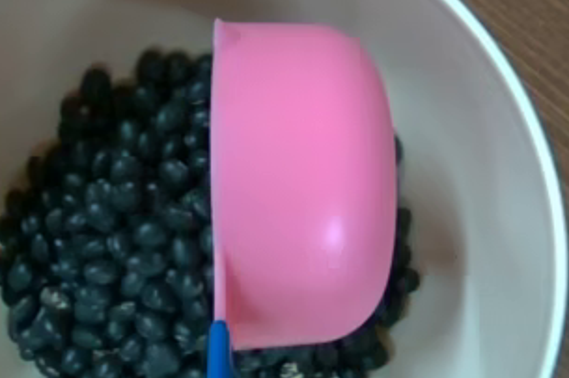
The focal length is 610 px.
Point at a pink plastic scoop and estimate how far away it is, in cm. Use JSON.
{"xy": [301, 198], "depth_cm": 10.4}
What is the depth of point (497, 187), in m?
0.141
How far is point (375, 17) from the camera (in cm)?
14.3
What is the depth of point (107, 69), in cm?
18.7
